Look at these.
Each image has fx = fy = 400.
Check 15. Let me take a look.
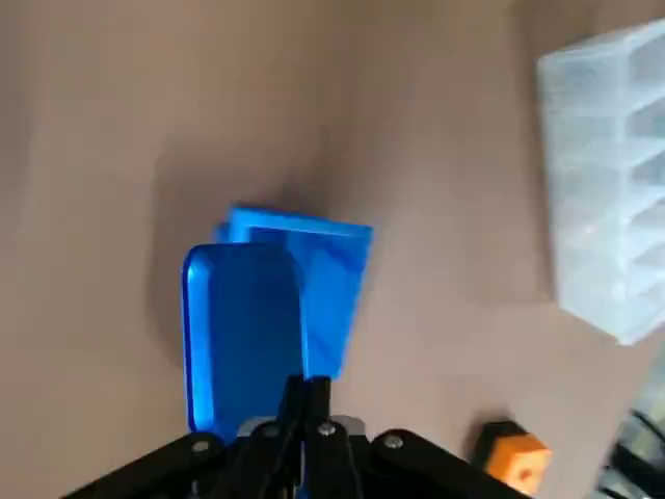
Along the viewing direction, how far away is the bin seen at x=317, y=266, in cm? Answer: 40.0cm.
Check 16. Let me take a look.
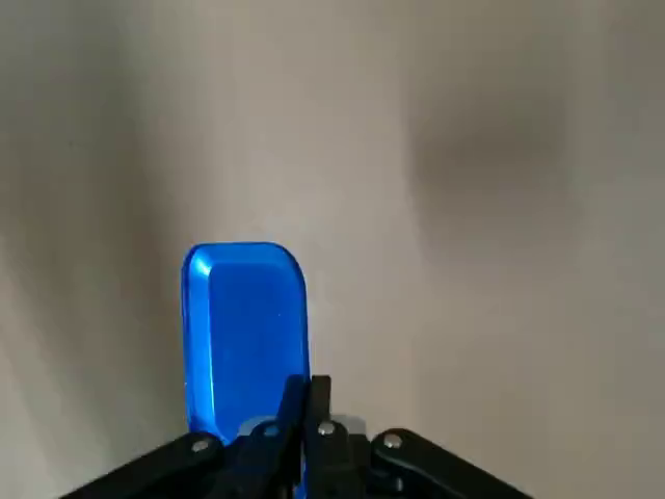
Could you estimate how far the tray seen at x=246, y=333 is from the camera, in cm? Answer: 16.3cm.
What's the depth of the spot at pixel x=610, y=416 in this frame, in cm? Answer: 30.8cm.
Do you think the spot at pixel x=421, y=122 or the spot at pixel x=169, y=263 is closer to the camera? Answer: The spot at pixel x=421, y=122.
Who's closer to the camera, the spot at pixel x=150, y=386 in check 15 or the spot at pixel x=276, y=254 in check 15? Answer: The spot at pixel x=276, y=254 in check 15.
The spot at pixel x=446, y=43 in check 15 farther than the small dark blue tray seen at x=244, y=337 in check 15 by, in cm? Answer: 22.0cm.
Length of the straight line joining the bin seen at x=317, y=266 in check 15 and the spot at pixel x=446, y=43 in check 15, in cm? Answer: 24.9cm.
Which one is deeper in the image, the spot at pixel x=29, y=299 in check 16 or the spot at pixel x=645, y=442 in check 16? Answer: The spot at pixel x=29, y=299 in check 16.
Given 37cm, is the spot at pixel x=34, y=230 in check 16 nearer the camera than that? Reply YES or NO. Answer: NO.
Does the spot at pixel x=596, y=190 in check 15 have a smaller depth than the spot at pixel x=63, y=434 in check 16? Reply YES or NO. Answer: YES.
